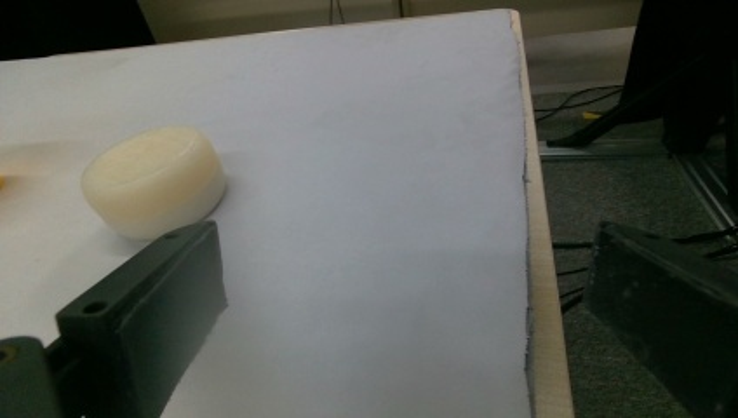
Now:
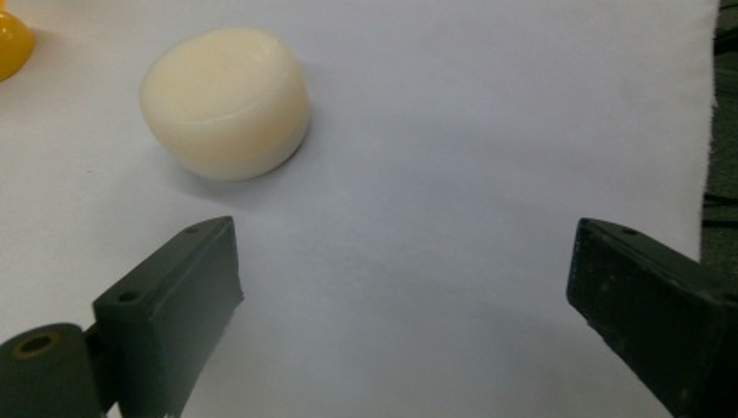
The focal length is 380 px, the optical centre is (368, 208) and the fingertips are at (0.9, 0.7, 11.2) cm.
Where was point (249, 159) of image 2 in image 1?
[170, 209]
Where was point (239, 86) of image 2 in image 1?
[159, 158]
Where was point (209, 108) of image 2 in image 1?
[135, 174]
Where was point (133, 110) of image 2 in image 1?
[81, 211]
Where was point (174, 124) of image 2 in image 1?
[106, 190]
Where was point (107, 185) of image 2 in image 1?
[51, 266]
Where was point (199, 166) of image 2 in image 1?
[132, 226]
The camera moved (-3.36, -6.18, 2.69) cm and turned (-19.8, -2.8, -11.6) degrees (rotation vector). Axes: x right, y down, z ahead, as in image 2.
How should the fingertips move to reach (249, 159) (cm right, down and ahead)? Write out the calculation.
In image 1: (170, 209)
Lens distortion: small
Without the rotation = (170, 209) rotated by (19.8, 2.8, 11.6) degrees = (196, 33)
Shift in y = 33 - 159 = -126 px
Pixels from centre = 33 - 208 = -175 px
Depth = (focal length · move down - pixels from centre · move ahead) / shift = (380 · (-6.18) - (-175) · 2.69) / (-126) = (-2348.4 - (-470.75)) / (-126) = -1877.65 / (-126) = 14.9 cm
Right of the camera = (x - centre x) · depth / focal length = (249 - 368) · 14.9 / 380 = -4.7 cm
Down from the camera = (y - centre y) · depth / focal length = (159 - 208) · 14.9 / 380 = -1.9 cm
Offset = (right, down, depth) - fingertips = (-4.7, -1.9, 14.9) - (0.9, 0.7, 11.2) = (-5.6, -2.6, 3.7) cm
Is that point where the fingertips would close? no
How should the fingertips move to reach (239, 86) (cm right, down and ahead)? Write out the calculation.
In image 1: (159, 158)
Lens distortion: small
Without the rotation = (159, 158) rotated by (19.8, 2.8, 11.6) degrees = (186, -30)
Shift in y = -30 - 86 = -116 px
Pixels from centre = -30 - 208 = -238 px
Depth = (focal length · move down - pixels from centre · move ahead) / shift = (380 · (-6.18) - (-238) · 2.69) / (-116) = (-2348.4 - (-640.22)) / (-116) = -1708.18 / (-116) = 14.7 cm
Right of the camera = (x - centre x) · depth / focal length = (239 - 368) · 14.7 / 380 = -5.0 cm
Down from the camera = (y - centre y) · depth / focal length = (86 - 208) · 14.7 / 380 = -4.7 cm
Offset = (right, down, depth) - fingertips = (-5.0, -4.7, 14.7) - (0.9, 0.7, 11.2) = (-5.9, -5.4, 3.5) cm
Is that point where the fingertips would close? no
